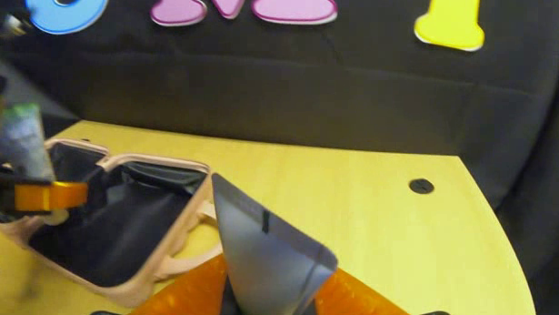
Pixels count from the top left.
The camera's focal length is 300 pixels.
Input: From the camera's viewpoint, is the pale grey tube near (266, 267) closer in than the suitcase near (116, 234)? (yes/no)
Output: Yes.
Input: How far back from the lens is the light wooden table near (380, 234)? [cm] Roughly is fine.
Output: 44
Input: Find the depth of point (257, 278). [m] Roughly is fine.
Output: 0.08
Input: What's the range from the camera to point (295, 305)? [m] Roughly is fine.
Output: 0.08
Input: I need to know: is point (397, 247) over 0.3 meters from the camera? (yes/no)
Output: Yes.
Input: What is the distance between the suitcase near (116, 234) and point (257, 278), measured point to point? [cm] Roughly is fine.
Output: 42
